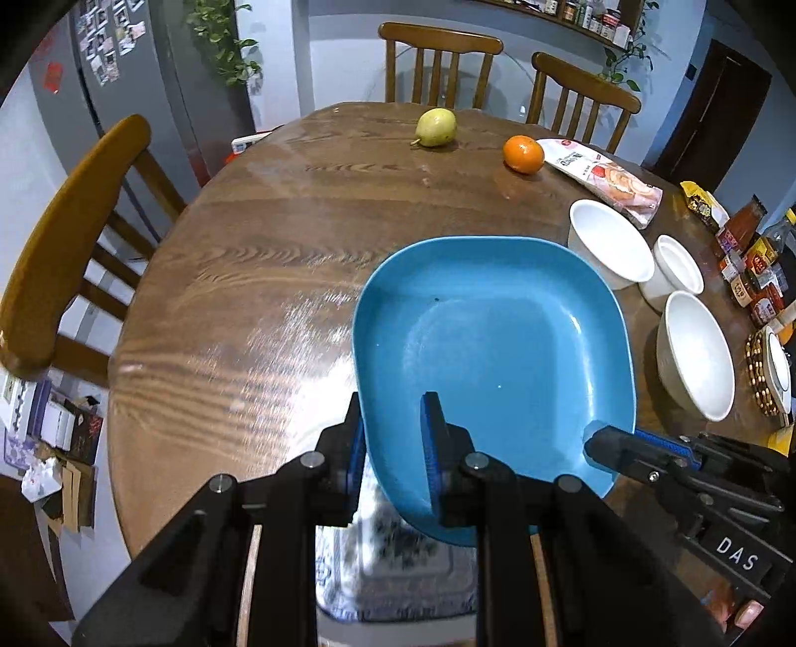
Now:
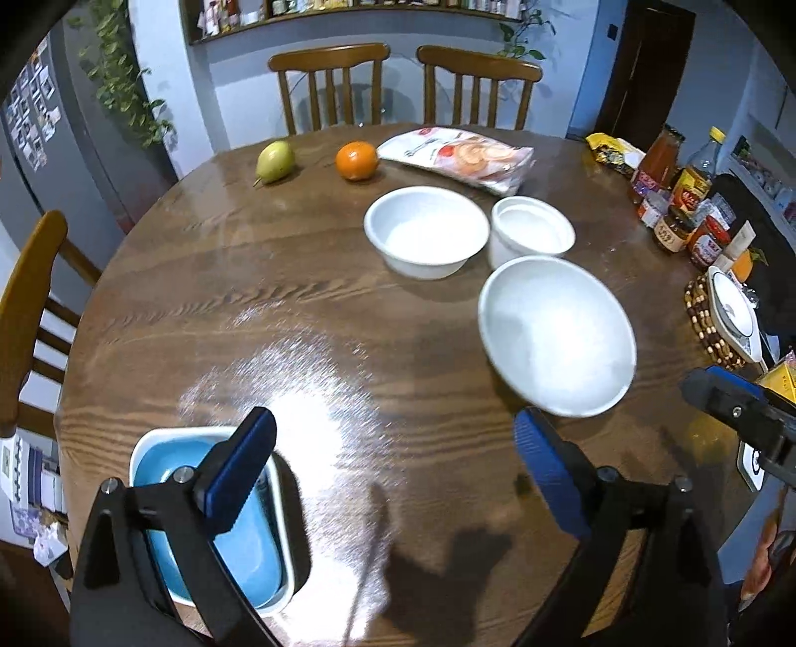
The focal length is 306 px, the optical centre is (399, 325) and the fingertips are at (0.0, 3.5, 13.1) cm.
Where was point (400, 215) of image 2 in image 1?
[592, 224]
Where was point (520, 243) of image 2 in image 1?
[679, 279]
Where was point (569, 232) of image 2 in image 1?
[700, 278]
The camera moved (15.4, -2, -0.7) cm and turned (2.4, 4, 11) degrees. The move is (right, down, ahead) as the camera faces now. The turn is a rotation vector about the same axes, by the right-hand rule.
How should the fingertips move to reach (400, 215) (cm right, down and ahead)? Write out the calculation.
Match in image 1: (592, 224)
Lens distortion: too large to triangulate
Estimated depth ≈ 30.9 cm
Right of the camera ≈ 0.1 cm
Down from the camera ≈ -11.6 cm
Offset = (right, down, depth) - fingertips = (0.1, -11.6, 30.9) - (0.0, 3.5, 13.1) = (0.1, -15.1, 17.8) cm
Between the fingers? no
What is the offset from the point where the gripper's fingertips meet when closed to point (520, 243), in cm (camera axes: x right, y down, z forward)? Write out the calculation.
Match in image 1: (679, 279)
Lens distortion: too large to triangulate
Estimated depth ≈ 24.1 cm
Right of the camera ≈ 10.4 cm
Down from the camera ≈ -7.0 cm
Offset = (right, down, depth) - fingertips = (10.4, -7.0, 24.1) - (0.0, 3.5, 13.1) = (10.4, -10.5, 11.0) cm
Between the fingers? no
